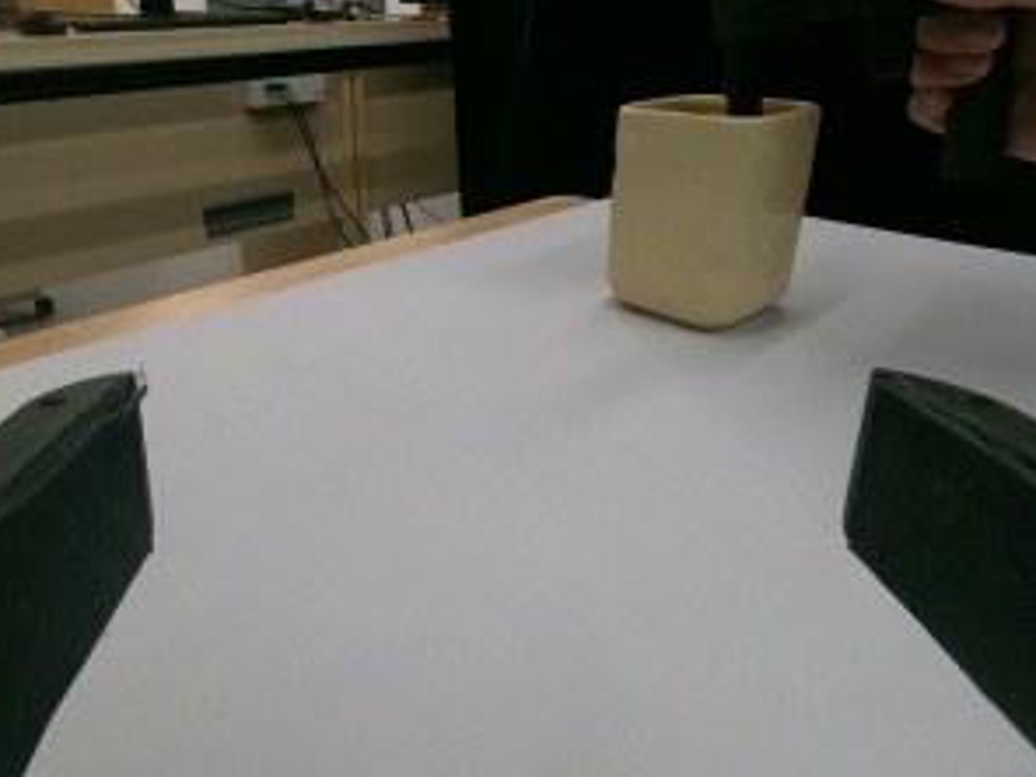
How far away does the cup sit from the point where this was shot? No need to be exact.
Answer: 364 mm
For the cup, is its width over 60 mm?
Answer: yes
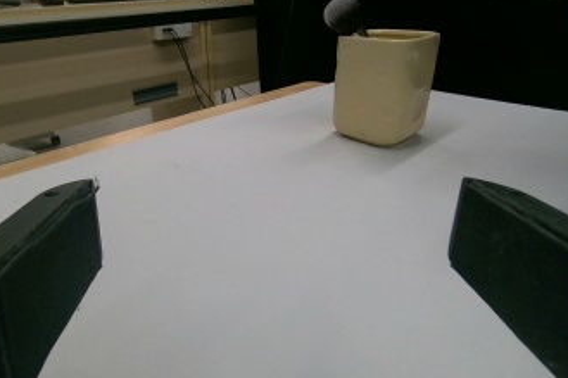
How far away does the cup sit from the point where this was shot? No need to be exact.
Answer: 355 mm
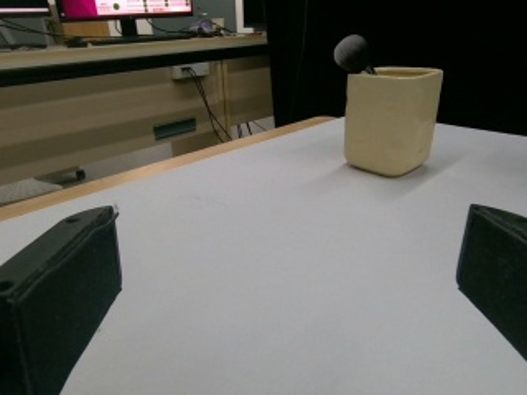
How far away does the cup sit from the point where this was shot? No need to be exact.
Answer: 362 mm
